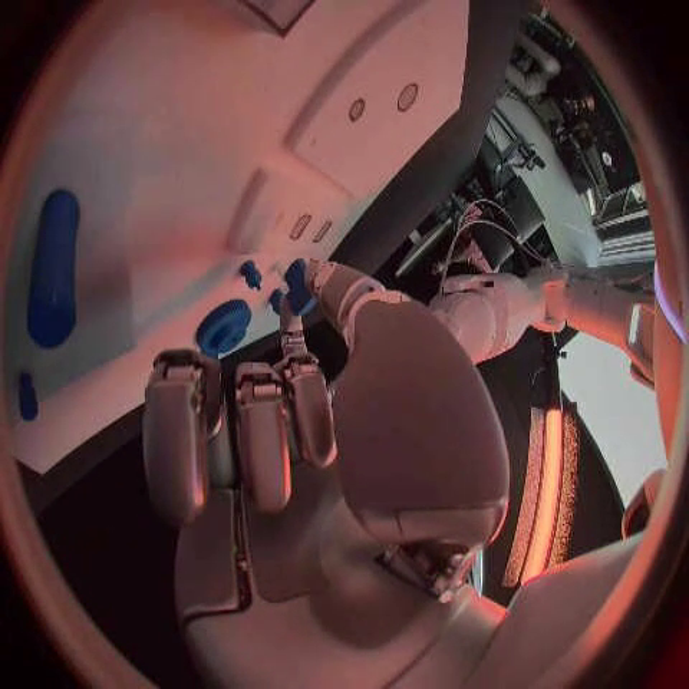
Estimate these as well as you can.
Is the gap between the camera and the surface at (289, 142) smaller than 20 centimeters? yes
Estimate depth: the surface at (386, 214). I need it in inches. 11.1 inches
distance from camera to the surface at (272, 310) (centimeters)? 26.3 centimeters
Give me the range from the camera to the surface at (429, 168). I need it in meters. 0.235 meters
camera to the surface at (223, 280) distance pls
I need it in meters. 0.138 meters
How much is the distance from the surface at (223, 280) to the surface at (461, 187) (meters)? 0.659 meters
